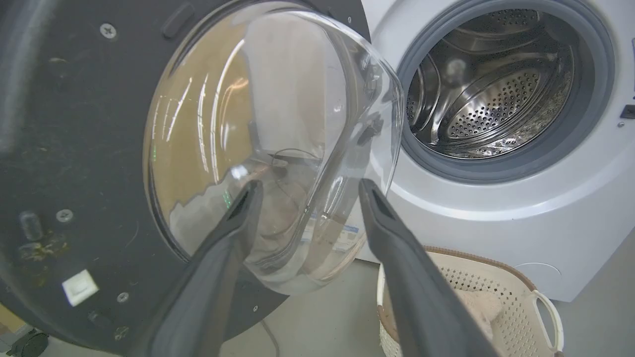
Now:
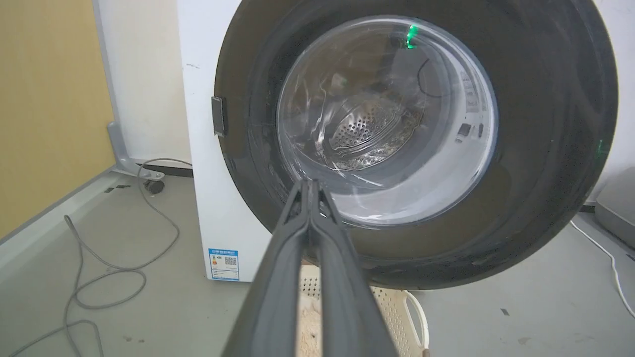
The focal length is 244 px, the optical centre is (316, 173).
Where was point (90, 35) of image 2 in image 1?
hidden
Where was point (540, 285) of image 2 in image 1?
out of view
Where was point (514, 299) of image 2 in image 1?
out of view
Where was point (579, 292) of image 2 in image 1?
out of view
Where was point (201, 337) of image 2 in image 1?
[323, 299]
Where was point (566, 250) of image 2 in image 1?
out of view
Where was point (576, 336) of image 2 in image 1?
out of view
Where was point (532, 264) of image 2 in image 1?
out of view
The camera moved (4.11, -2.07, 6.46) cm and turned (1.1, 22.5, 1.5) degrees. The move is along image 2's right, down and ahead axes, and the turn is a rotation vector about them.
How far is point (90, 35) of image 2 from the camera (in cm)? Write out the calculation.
Same point in image 1: hidden, so can't triangulate
Depth by eye ≈ 76.1 cm
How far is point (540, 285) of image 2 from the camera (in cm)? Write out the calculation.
Same point in image 1: out of view, so can't triangulate
Depth by eye ≈ 77.4 cm
